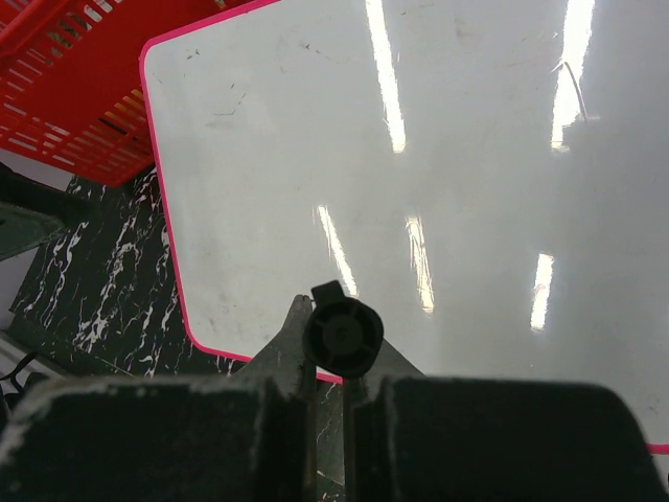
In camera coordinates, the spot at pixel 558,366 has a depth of 25 centimeters.
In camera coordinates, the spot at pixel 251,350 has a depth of 39 centimeters.
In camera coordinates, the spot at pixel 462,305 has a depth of 27 centimeters.
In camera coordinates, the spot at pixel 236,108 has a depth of 32 centimeters.
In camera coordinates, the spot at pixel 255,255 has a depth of 35 centimeters.
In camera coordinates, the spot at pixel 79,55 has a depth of 44 centimeters.
